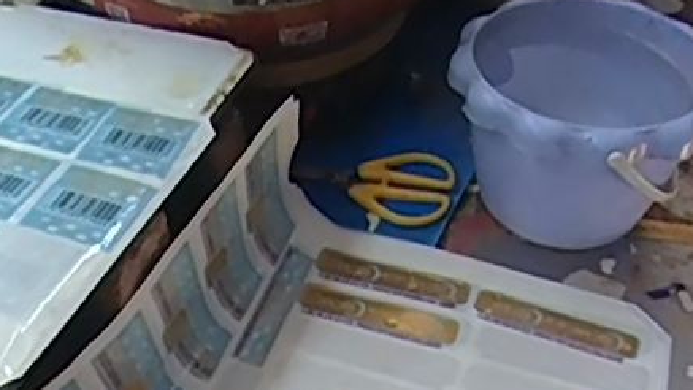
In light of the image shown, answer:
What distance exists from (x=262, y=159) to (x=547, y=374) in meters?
0.197

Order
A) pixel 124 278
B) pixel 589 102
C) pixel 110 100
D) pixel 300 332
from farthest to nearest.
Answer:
pixel 589 102 → pixel 300 332 → pixel 110 100 → pixel 124 278

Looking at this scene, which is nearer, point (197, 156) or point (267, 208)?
point (197, 156)

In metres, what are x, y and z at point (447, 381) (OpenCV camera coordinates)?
(0.055, 0.101, 0.502)

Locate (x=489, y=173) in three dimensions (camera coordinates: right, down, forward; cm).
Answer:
(8.7, -1.3, 56.3)

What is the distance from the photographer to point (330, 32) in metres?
0.524

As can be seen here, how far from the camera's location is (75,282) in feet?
1.237

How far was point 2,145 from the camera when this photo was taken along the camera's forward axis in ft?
1.448

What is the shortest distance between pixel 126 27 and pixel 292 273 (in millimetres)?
173

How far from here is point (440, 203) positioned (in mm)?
586

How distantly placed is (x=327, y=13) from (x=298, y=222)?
13.2 cm

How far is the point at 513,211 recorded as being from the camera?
56.6 centimetres

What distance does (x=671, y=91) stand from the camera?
54.4cm

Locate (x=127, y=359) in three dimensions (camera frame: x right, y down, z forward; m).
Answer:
(-0.103, 0.077, 0.433)

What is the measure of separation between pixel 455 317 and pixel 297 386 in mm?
102

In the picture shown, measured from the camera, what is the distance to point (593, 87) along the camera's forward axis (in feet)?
1.902

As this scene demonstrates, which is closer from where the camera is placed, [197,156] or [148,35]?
[197,156]

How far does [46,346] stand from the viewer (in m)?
0.361

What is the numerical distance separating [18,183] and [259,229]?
0.493 ft

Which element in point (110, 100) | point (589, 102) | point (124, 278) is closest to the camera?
point (124, 278)

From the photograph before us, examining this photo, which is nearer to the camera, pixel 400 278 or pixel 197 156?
pixel 197 156

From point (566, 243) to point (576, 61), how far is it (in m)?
0.118

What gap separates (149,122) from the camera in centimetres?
45.2
